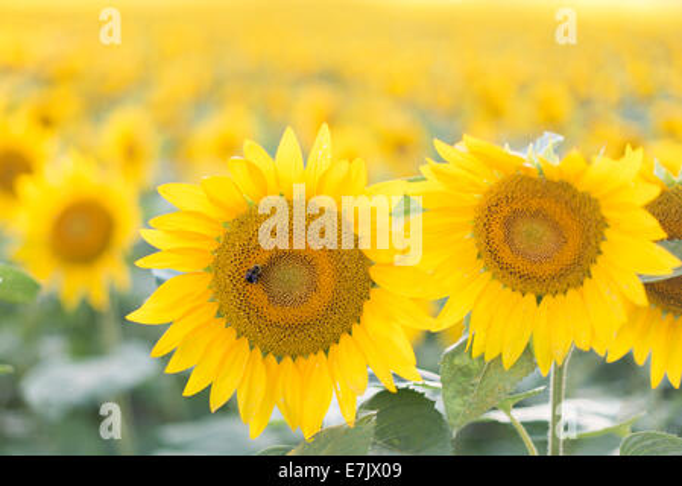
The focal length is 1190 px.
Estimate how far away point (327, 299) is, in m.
0.83
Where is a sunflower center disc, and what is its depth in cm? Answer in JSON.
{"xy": [287, 289], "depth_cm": 82.6}
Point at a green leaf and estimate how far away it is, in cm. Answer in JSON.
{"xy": [477, 383], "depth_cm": 76.6}
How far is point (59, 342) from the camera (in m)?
2.01
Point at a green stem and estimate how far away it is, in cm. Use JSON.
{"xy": [122, 398], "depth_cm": 178.4}
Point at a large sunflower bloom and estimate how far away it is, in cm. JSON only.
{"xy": [274, 296], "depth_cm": 82.3}
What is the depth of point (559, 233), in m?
0.82
